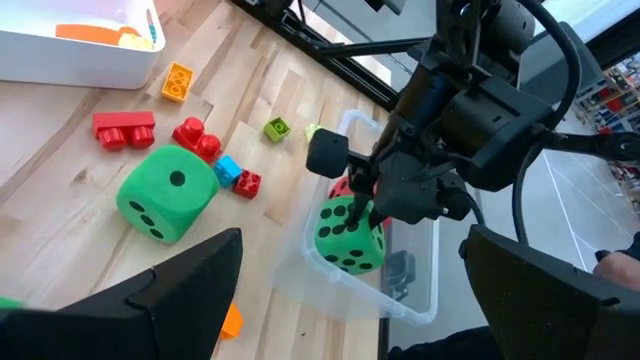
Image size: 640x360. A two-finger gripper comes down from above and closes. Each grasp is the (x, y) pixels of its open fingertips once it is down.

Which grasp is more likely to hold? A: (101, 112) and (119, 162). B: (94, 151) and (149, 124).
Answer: A

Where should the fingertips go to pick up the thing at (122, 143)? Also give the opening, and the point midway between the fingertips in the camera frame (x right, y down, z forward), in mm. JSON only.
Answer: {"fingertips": [[118, 111], [129, 163]], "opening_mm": 77, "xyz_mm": [-247, -57, 399]}

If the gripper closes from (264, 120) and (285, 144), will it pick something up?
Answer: Yes

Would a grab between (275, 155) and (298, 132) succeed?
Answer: No

